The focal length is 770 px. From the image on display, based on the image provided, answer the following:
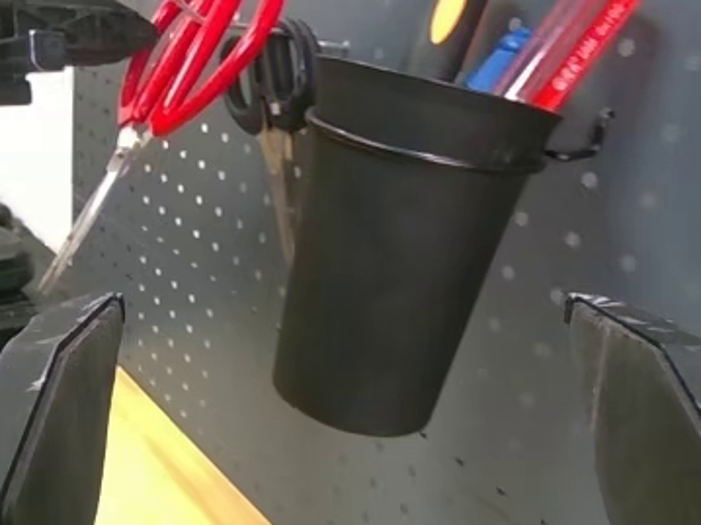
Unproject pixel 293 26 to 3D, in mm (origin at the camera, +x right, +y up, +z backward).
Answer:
(-27, 113, -371)

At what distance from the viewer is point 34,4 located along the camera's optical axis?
314 mm

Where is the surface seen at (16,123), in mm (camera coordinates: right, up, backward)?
(-510, 214, -1150)

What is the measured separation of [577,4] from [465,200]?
80mm

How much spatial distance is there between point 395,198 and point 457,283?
0.04 m

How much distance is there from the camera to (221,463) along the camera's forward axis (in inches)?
21.03

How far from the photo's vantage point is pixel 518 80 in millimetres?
266

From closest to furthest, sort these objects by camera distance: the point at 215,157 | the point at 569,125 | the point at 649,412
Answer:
the point at 649,412
the point at 569,125
the point at 215,157

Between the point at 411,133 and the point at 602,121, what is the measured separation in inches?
3.81

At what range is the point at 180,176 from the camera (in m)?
0.52

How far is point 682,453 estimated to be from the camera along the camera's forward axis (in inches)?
3.67

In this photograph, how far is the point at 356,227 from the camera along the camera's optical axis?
0.25 m

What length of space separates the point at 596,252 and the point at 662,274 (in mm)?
27

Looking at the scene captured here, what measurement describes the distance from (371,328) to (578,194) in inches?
4.24

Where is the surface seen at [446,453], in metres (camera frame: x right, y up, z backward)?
(0.046, -0.092, -0.375)

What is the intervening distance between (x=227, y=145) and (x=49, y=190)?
707 millimetres

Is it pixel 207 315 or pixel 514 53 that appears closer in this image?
pixel 514 53

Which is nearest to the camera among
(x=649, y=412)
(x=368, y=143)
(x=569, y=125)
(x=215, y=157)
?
(x=649, y=412)

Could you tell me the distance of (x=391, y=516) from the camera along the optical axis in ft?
1.34

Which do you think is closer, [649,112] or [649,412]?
[649,412]

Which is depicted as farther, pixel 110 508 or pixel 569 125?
pixel 110 508

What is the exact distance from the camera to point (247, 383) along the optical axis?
1.629ft

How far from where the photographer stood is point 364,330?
10.00 inches
